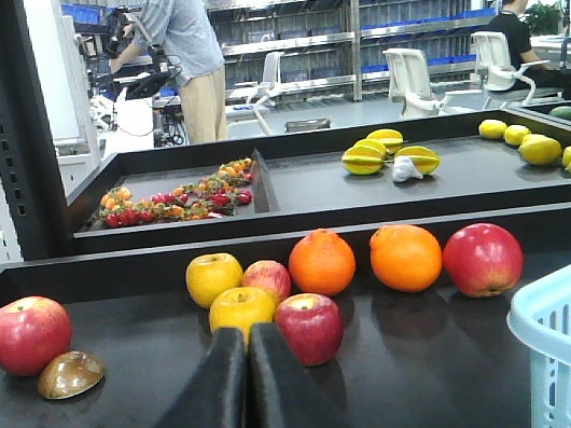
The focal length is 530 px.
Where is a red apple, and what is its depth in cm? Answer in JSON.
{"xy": [28, 331], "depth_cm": 61.8}
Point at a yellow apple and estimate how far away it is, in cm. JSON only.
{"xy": [212, 274], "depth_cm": 73.7}
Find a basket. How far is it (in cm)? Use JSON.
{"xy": [555, 315], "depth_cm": 42.9}
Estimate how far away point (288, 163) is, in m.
1.538
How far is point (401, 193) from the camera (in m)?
1.167
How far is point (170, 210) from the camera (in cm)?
116.6
